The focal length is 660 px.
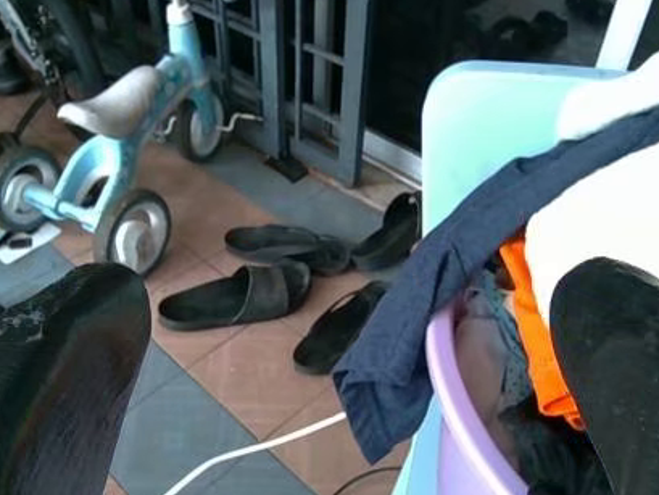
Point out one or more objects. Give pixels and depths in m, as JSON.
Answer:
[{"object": "navy garment", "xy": [471, 263], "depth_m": 0.336}]

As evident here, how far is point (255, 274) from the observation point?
110.9cm

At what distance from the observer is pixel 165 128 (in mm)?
1418

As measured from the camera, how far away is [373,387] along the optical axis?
1.294ft

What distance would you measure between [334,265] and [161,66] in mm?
508

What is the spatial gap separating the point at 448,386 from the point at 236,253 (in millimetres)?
933

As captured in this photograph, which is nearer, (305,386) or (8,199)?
(305,386)

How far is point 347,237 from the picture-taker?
1270 millimetres

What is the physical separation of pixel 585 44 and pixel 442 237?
859 millimetres

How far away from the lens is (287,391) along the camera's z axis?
1.015 metres

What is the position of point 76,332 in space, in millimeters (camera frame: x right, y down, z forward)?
(-29, 10, 74)

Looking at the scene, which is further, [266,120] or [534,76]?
[266,120]

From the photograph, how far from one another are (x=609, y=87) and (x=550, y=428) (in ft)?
0.675

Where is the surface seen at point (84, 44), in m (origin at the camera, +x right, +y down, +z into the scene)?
(-0.484, -0.401, 1.278)

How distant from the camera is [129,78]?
1.208m

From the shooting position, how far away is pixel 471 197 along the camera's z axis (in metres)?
0.414

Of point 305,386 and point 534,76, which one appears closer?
point 534,76

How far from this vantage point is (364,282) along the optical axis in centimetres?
119.1
